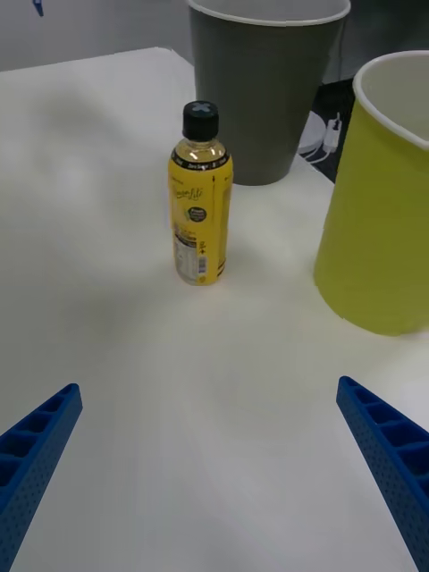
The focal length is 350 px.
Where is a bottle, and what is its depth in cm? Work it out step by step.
Location: (200, 197)
Opposite edges: (169, 193), (231, 193)
Size in pixels = 231 − 169 = 62 px
True size ≈ 6.1 cm
Distance = focal length × true size / size in pixels = 350 × 6.1 / 62 = 34.4 cm
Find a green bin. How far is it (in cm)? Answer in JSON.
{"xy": [381, 197], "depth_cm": 28.9}
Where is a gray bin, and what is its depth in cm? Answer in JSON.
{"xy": [264, 85], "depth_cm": 43.3}
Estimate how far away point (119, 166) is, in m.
0.591
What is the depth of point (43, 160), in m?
0.594
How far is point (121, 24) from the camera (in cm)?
155.9
